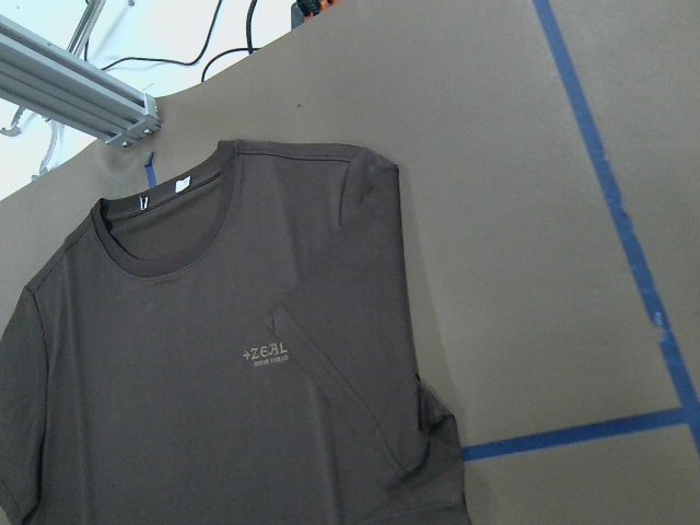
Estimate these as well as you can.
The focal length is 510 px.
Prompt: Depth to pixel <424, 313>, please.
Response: 387 mm

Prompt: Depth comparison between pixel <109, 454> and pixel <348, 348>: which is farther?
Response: pixel <109, 454>

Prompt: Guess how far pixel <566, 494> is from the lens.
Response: 328 mm

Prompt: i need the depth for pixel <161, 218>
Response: 522 mm

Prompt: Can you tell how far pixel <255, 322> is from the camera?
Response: 453 mm

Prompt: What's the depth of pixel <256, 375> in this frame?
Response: 443 mm

